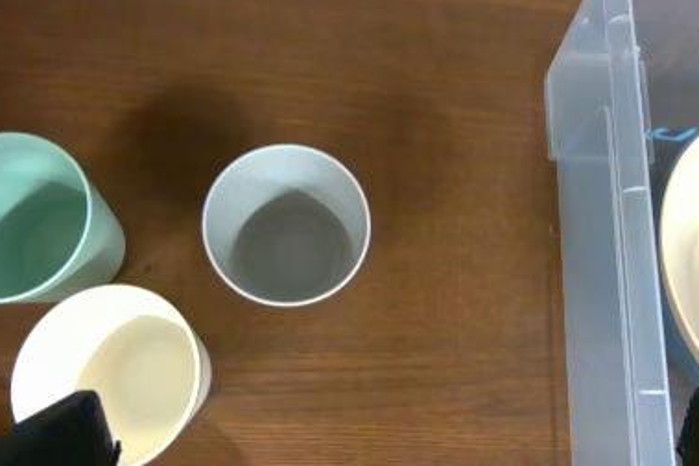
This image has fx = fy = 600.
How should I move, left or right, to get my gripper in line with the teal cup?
left
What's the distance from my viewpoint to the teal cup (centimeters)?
32.9 centimeters
